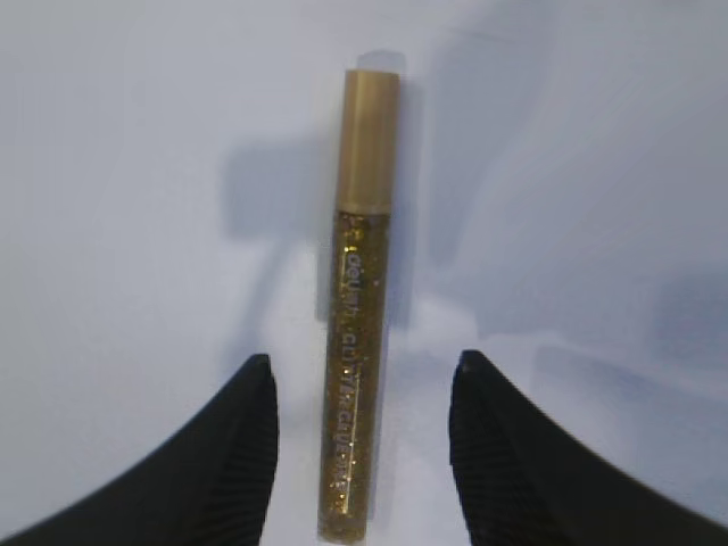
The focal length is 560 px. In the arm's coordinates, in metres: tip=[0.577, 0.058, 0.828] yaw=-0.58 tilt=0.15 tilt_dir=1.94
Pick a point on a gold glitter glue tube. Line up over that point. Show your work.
Gold glitter glue tube: at (358, 342)
Where the gripper would land: (367, 334)
Error right in the image: about -0.002 m
Error up in the image: about -0.002 m
Image right, in the arm's axes = (cos(yaw), sin(yaw)) = (cos(-0.58), sin(-0.58)) = (0.836, -0.548)
Image up, in the arm's axes = (-sin(yaw), cos(yaw)) = (0.548, 0.836)
Move = error right * image right + error up * image up = -0.002 * (0.836, -0.548) + (-0.002) * (0.548, 0.836) = (-0.003, -0.001) m
New position = tip + move = (0.577, 0.058) + (-0.003, -0.001) = (0.574, 0.057) m
Length of the move = sqrt((-0.003)^2 + (-0.001)^2) = 0.003 m
Lined up before the move (within 0.02 m)? 0.003 < 0.02, so yes
